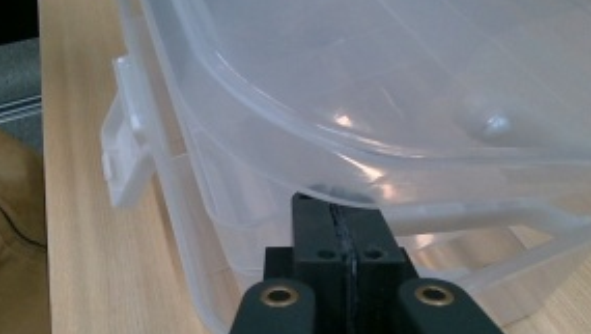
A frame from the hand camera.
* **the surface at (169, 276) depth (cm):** 26.7
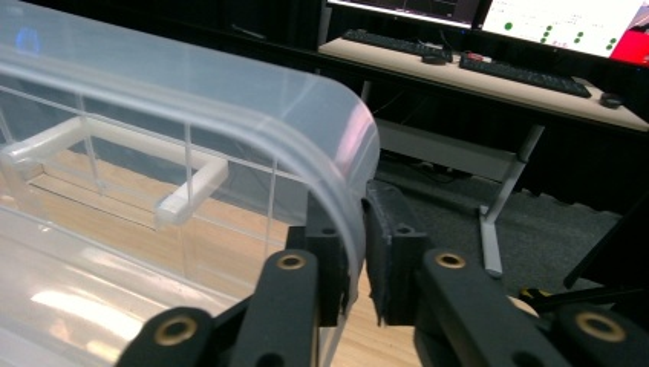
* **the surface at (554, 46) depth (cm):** 123.9
